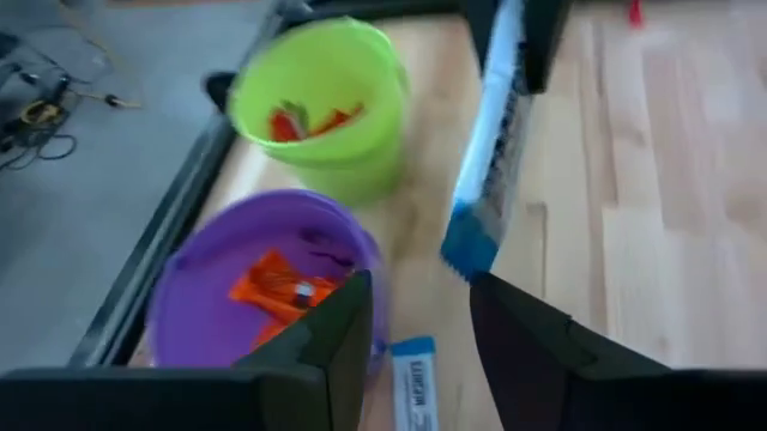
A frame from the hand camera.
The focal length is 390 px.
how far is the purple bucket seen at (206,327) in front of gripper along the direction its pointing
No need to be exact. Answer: Roughly 13 centimetres.
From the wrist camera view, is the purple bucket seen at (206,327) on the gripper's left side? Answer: Yes.
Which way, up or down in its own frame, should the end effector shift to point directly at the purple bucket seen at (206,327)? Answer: Down.
